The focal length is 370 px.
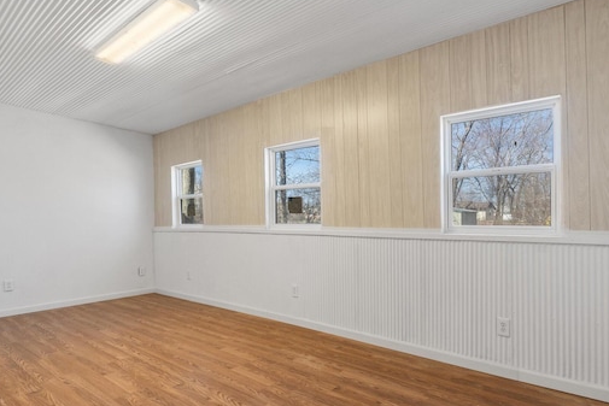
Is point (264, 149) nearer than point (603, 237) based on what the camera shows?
No

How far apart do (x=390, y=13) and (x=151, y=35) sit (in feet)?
5.93

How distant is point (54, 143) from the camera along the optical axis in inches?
213

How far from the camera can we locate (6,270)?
4870 mm

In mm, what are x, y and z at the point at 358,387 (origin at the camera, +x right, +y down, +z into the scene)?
(391, 1324, 2569)

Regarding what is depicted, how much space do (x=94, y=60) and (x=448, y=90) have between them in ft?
10.5

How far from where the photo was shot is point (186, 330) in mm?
4070

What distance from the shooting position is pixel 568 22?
100 inches

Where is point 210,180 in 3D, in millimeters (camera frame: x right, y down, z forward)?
(-1354, -322, 5410)

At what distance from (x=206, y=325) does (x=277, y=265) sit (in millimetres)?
1069

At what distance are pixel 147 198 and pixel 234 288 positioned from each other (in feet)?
8.53

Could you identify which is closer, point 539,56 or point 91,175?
point 539,56

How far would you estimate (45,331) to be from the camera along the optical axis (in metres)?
4.11

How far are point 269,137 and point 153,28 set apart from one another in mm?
1933

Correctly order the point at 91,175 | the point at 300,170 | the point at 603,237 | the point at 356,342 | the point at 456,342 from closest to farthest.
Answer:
the point at 603,237, the point at 456,342, the point at 356,342, the point at 300,170, the point at 91,175

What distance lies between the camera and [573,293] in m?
2.42

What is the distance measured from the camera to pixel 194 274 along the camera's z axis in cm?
564

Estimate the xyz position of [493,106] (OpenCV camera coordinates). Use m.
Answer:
(1.46, -0.74, 2.84)

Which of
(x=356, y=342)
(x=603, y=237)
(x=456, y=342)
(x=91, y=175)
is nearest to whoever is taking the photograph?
(x=603, y=237)

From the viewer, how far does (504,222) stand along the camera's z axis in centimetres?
287

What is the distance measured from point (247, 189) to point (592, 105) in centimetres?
361

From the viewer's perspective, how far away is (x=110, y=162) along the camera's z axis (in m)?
5.99

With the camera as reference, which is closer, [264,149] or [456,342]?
[456,342]
